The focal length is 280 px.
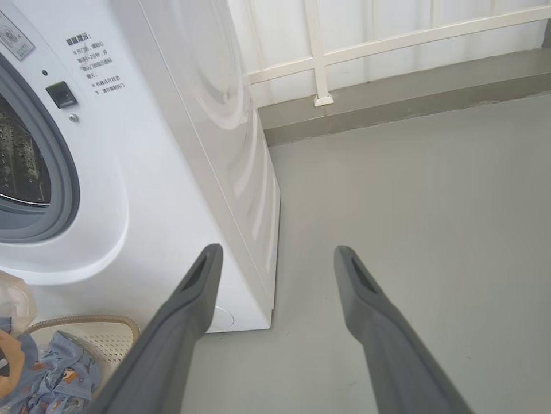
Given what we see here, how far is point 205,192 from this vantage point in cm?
32.2

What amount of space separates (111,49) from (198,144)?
0.408ft

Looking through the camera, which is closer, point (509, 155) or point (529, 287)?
point (529, 287)

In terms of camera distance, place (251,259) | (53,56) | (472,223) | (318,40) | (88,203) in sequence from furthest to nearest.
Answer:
(318,40), (472,223), (251,259), (88,203), (53,56)

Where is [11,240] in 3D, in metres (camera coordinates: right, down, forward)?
(-0.384, 0.049, 0.390)

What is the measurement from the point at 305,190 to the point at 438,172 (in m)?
0.340

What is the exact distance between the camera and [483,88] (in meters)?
0.859

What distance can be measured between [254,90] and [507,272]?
921 mm

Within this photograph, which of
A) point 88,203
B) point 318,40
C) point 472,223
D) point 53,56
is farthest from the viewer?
point 318,40

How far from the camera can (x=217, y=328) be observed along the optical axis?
1.662ft

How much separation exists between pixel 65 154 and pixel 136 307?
11.03 inches

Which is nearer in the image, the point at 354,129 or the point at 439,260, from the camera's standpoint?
the point at 439,260

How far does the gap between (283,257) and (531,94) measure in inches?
36.07

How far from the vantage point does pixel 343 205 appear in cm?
71.8

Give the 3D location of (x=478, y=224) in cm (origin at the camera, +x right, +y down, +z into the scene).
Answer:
(41.6, 3.6, 57.9)

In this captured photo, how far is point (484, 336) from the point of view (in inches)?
17.10

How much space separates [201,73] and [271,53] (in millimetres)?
709

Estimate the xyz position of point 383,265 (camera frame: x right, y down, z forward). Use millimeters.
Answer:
(216, 116, 569)

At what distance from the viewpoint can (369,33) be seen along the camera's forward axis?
91.0cm

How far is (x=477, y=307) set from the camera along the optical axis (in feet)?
1.532

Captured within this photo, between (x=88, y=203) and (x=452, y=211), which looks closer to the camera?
(x=88, y=203)

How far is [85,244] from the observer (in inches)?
15.19

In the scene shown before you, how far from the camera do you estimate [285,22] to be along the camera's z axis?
2.946 feet
